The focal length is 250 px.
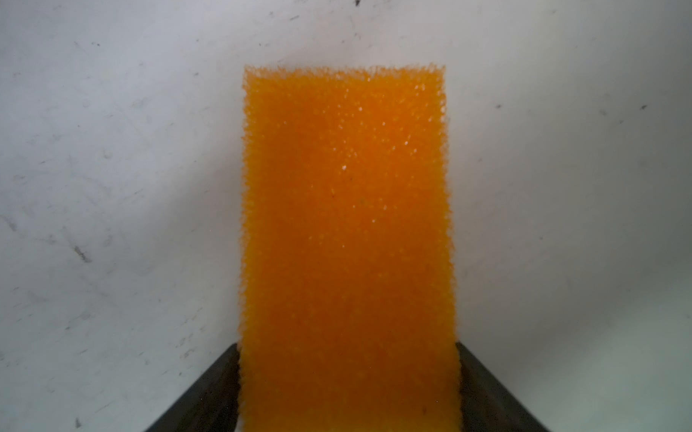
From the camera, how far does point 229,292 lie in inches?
3.98

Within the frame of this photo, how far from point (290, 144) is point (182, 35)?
0.071 m

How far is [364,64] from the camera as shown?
0.351 feet

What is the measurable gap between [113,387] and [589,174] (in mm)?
204

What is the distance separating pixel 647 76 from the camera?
10.7 cm

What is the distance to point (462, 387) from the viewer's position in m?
0.086

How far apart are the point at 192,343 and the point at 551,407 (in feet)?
0.461

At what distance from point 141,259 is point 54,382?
52mm

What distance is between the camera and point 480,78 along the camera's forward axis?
0.106 m

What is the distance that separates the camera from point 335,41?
10.7 centimetres

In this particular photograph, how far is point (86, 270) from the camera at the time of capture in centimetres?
10.0

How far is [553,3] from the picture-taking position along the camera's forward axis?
109 millimetres

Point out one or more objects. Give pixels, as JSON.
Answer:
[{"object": "rectangular orange foam sponge", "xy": [346, 223]}]

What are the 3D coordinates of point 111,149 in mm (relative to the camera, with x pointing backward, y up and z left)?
(-103, 25, 95)

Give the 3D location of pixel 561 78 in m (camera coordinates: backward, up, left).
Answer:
(-0.107, 0.054, -0.092)
